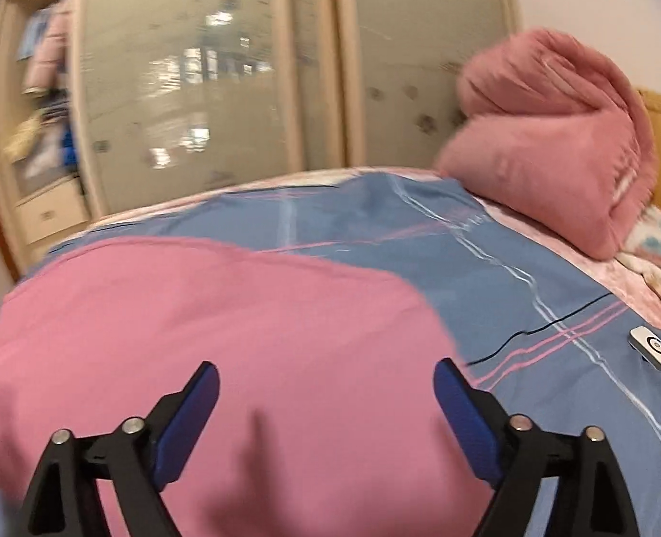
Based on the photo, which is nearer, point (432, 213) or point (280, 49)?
point (432, 213)

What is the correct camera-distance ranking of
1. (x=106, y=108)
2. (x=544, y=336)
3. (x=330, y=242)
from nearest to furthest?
1. (x=544, y=336)
2. (x=330, y=242)
3. (x=106, y=108)

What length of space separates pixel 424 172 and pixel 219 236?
76.6 centimetres

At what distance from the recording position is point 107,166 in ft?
2.68

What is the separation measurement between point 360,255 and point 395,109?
2.629 feet

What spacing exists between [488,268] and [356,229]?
26.9cm

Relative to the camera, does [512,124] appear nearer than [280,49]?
Yes

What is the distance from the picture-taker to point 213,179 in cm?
96.6

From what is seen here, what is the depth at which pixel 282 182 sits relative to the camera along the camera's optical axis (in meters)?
0.90

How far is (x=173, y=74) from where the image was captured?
73.8cm

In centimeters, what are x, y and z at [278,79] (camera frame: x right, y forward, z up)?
(-17.5, 84.5, 64.6)

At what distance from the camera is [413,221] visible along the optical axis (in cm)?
59.9

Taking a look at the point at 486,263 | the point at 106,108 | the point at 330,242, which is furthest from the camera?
the point at 106,108

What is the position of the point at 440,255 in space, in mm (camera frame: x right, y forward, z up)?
(183, 469, 23)

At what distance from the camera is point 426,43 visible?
86.1 cm

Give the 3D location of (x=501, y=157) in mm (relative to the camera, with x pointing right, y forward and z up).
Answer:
(409, 588, 272)

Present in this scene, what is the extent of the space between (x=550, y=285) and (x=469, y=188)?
508 mm

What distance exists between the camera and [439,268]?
1.424 ft

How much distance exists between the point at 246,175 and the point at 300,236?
558 mm

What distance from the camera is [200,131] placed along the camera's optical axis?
2.856 feet

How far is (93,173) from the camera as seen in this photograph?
800mm

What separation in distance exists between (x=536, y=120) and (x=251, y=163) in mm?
898
